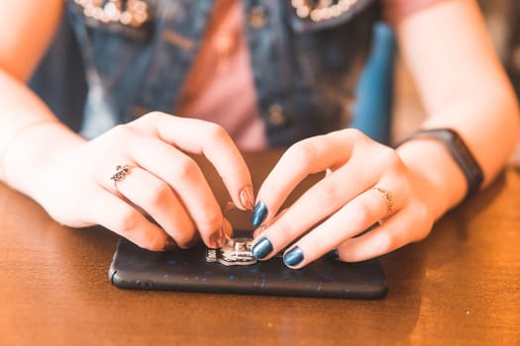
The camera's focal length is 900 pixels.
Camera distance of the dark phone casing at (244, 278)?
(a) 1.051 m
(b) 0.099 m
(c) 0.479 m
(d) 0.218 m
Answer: c
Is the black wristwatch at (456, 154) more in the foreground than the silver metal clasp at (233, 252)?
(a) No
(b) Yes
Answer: a
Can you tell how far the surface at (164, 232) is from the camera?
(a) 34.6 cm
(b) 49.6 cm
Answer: b
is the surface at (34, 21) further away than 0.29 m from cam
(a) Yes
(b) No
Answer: a
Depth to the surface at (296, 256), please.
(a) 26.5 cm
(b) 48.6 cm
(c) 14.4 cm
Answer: b
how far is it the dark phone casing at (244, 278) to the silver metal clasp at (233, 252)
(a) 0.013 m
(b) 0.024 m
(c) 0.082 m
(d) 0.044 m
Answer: b
